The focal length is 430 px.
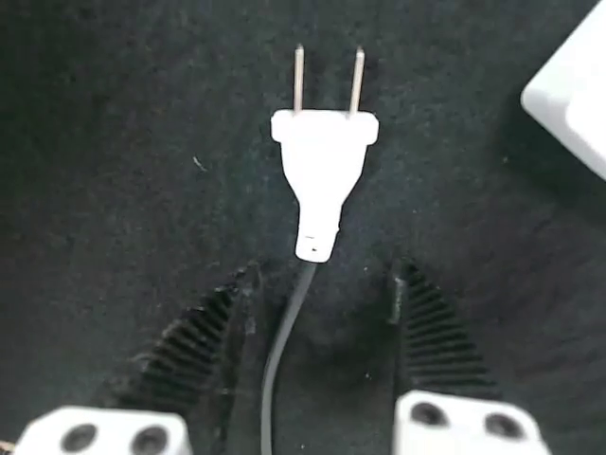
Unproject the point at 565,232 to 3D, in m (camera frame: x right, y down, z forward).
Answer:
(0.074, 0.003, 0.119)

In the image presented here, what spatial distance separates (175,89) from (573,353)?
142 mm

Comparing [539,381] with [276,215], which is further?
[539,381]

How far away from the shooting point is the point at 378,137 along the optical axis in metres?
0.11

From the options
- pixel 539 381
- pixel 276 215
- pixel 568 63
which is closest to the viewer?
pixel 568 63

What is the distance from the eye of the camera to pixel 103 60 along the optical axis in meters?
0.10

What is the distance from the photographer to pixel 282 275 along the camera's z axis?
0.413ft

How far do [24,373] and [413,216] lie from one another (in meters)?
0.14

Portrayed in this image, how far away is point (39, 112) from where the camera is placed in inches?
4.22

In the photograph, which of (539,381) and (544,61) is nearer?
(544,61)

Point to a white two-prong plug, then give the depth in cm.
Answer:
(322,166), 10.1 cm

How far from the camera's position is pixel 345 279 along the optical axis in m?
0.13

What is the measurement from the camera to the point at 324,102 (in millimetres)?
105

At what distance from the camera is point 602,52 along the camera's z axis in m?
0.09

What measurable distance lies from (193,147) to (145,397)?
0.06 metres

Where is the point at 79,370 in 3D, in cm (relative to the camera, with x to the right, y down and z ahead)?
(-7.2, 4.9, 14.2)

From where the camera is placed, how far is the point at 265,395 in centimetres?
14.2
